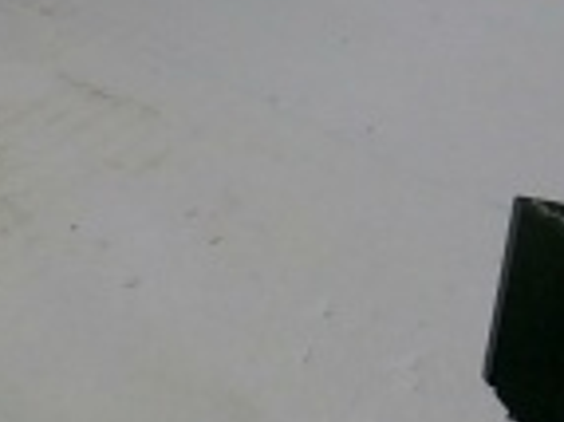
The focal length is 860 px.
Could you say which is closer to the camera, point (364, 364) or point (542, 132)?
point (364, 364)

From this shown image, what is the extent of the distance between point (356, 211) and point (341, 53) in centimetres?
10.6

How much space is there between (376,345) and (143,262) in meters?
0.071

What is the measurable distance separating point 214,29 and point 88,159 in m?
0.110

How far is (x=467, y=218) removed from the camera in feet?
0.952

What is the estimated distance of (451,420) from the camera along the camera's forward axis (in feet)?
0.729

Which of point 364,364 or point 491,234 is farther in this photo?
point 491,234

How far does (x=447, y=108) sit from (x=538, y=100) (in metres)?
0.037

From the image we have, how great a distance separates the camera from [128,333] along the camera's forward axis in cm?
23.0

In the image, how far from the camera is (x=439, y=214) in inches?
11.41

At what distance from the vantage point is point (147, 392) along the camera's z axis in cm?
21.4

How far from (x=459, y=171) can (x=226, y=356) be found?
12.2cm

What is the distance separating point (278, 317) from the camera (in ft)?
0.796

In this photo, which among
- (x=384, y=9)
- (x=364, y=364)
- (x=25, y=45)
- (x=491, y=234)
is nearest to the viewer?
(x=364, y=364)

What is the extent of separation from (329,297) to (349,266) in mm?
16

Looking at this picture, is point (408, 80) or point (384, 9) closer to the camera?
point (408, 80)

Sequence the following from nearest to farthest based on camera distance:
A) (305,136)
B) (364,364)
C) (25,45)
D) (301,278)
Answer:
(364,364) < (301,278) < (305,136) < (25,45)

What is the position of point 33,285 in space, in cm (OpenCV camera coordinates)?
(-7.2, 2.1, 24.0)

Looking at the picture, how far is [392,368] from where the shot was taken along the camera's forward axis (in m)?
0.233

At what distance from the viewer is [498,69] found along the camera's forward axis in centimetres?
37.3

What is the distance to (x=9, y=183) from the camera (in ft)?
0.908

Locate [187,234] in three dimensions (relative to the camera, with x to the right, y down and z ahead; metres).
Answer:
(-0.030, 0.007, 0.267)

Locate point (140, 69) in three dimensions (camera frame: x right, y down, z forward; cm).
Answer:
(-5.7, -5.6, 34.5)
